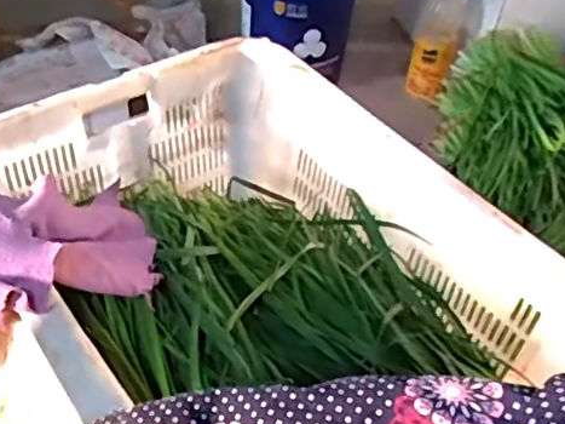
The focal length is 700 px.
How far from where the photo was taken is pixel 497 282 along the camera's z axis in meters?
0.79

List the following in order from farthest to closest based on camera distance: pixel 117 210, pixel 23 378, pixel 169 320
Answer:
pixel 117 210 → pixel 169 320 → pixel 23 378

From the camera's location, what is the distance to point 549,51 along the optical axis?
5.664ft

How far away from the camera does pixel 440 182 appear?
0.81 m

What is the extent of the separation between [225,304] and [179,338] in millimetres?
74

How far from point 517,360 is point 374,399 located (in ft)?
1.62

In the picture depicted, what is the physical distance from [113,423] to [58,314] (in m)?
0.28

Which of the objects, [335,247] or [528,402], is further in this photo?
[335,247]

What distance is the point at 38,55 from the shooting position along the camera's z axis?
5.474ft

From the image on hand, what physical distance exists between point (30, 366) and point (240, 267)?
280mm

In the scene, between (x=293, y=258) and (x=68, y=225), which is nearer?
(x=68, y=225)

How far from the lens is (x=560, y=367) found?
74.2cm

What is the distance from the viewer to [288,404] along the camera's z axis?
34.6 centimetres

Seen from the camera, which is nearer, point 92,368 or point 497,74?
point 92,368

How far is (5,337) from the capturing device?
688 millimetres

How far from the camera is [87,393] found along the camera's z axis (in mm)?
567

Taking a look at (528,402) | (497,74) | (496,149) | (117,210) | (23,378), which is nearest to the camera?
(528,402)

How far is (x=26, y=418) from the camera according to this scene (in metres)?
0.67

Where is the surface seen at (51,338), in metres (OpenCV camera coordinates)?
(-0.202, 0.111, 0.590)

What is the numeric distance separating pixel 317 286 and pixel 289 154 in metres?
0.26

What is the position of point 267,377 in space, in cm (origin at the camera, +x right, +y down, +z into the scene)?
(-1.7, 18.0, 74.7)

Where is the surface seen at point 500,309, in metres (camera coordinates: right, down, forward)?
(0.238, 0.111, 0.799)

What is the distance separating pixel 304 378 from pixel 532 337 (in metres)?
0.24
